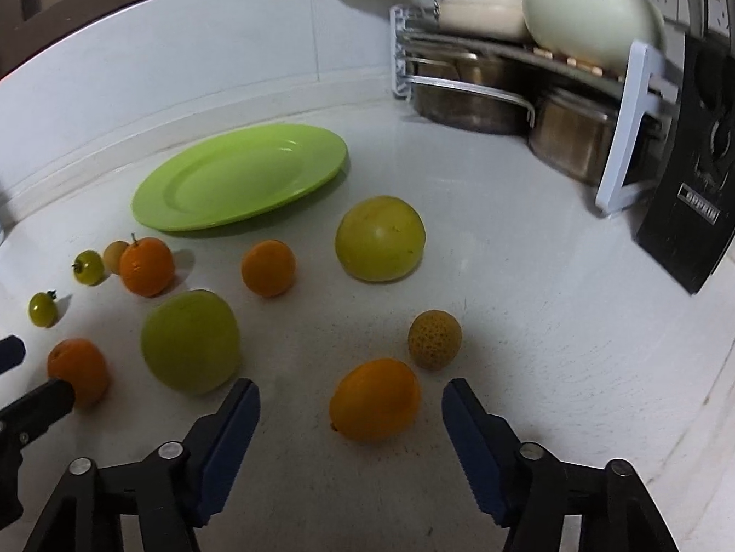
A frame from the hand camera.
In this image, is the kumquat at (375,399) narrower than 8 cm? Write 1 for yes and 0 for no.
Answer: 1
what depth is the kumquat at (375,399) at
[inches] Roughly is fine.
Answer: Around 5 in.
